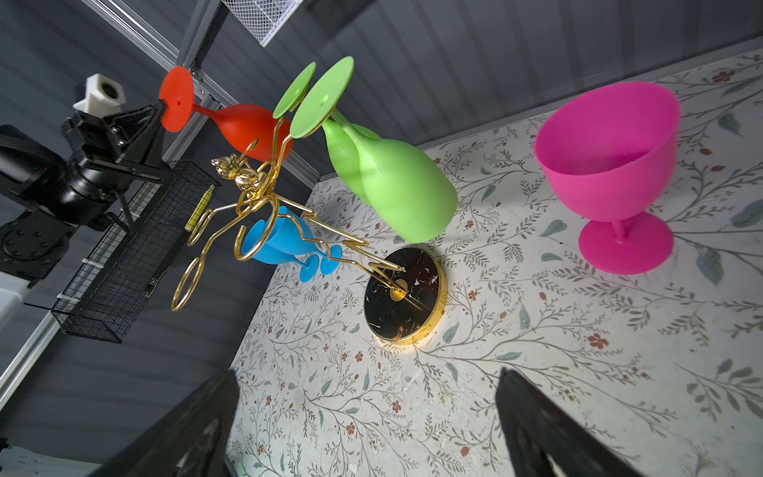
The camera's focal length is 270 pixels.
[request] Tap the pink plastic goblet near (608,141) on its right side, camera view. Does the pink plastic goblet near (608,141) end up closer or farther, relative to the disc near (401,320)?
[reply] closer
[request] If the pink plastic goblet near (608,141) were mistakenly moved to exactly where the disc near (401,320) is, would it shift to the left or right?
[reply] left
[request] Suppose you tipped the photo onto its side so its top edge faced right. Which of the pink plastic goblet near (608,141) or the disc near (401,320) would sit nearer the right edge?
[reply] the pink plastic goblet
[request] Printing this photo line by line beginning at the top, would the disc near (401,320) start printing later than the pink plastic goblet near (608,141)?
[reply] yes
